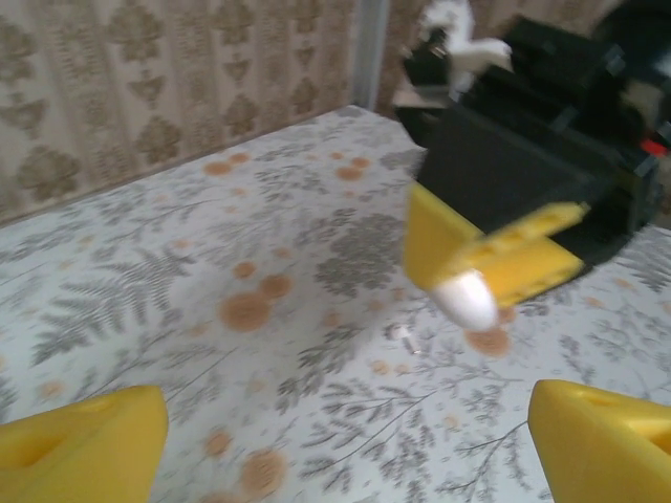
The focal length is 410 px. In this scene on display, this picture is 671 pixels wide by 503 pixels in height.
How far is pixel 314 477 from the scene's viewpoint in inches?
10.48

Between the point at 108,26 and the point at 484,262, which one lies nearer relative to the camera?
the point at 484,262

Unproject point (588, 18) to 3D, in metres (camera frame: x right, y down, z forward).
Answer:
(0.334, -0.313, 0.541)

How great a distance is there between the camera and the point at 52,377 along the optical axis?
305 millimetres

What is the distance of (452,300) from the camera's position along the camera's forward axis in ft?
0.518

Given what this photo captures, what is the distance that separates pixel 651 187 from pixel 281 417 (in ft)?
0.850

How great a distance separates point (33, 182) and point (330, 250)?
0.356 metres

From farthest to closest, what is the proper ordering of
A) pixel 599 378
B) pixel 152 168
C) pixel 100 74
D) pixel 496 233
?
1. pixel 152 168
2. pixel 100 74
3. pixel 599 378
4. pixel 496 233

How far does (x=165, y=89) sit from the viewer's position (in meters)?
0.536

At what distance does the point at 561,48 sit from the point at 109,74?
50.7 cm

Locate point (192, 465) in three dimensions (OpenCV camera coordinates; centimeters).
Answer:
(-9.6, 14.0, 26.5)

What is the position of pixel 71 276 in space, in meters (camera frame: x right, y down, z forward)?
(-0.255, 0.023, 0.386)

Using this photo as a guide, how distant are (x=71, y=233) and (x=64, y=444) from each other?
1.447 feet

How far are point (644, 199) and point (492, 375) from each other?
0.728 ft

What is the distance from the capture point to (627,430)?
66mm

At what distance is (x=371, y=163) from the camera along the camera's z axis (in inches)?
23.98

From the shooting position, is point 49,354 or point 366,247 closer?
point 49,354

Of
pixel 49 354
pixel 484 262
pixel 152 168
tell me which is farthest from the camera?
pixel 152 168

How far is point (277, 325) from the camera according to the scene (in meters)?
0.361

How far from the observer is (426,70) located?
20.1 centimetres

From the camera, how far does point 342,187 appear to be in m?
0.551

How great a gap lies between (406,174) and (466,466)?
407 mm

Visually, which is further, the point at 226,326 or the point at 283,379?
the point at 226,326
